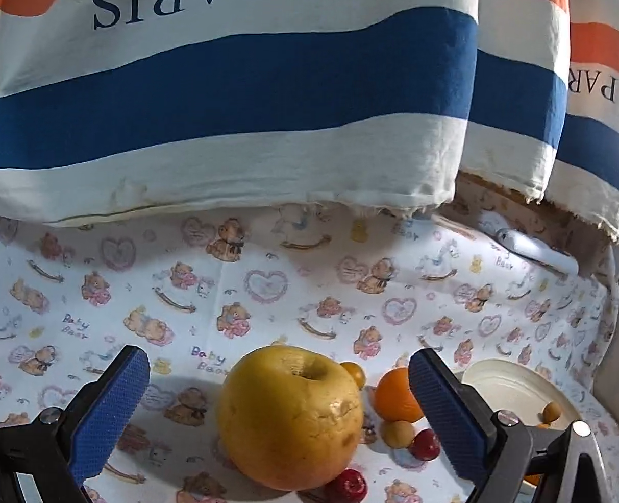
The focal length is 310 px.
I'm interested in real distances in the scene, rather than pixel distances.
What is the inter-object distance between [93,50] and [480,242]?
0.369 m

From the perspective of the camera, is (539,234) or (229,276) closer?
(229,276)

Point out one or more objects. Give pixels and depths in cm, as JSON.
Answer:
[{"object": "small tan fruit", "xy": [398, 434], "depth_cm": 20.0}, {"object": "big yellow fruit", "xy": [290, 417], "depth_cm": 13.5}, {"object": "bear-print cloth", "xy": [227, 296], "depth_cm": 26.1}, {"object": "striped cloth marked PARIS", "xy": [227, 71], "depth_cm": 15.8}]

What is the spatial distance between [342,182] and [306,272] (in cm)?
11.4

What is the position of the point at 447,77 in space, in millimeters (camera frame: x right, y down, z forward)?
(72, -88, 131)

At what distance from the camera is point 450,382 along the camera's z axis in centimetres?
8.4

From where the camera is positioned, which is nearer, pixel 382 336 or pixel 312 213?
pixel 312 213

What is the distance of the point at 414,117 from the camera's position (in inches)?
5.42

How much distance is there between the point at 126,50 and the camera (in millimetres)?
147

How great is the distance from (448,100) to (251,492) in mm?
244

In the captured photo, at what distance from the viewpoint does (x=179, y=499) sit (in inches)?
4.95

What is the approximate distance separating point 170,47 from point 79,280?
211 millimetres

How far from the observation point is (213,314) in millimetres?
264

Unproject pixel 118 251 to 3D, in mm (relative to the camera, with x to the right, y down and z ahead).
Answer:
(-161, -1, 230)

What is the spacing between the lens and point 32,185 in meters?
0.143

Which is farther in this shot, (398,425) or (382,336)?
(382,336)

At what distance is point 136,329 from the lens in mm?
243

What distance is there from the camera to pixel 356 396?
0.530ft
